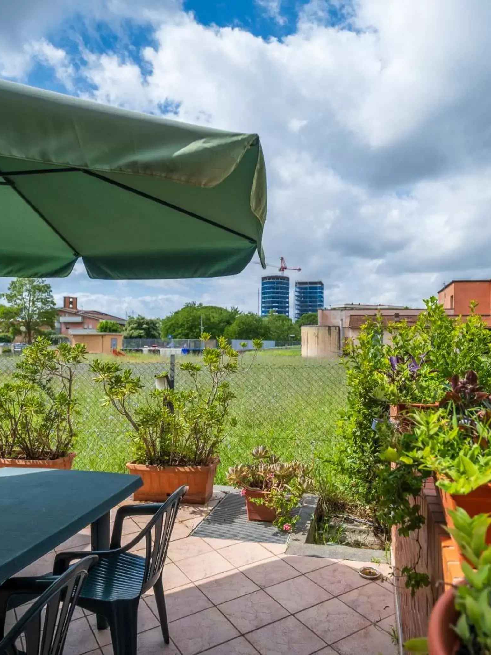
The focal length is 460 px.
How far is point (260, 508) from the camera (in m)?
3.604
